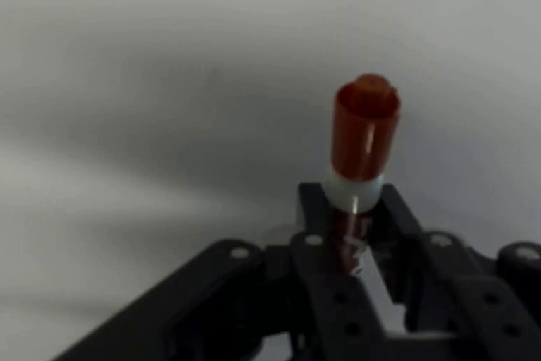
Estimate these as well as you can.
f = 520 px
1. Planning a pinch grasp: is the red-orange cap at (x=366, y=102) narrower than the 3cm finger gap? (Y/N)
Y
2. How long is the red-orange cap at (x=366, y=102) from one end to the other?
30mm
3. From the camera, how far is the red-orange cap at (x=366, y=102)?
135mm
